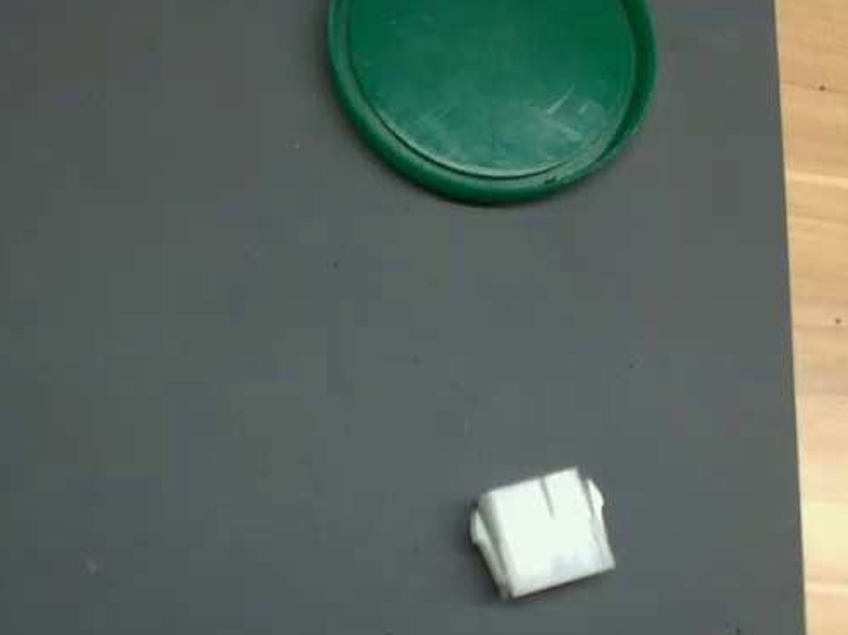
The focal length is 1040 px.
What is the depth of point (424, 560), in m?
0.245
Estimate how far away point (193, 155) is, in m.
0.264
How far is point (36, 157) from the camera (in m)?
0.258
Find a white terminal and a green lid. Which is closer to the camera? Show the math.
White terminal: pixel (544, 536), depth ~ 23.9 cm
Green lid: pixel (492, 83), depth ~ 27.7 cm
Comparison: 23.9 < 27.7
Closer: white terminal
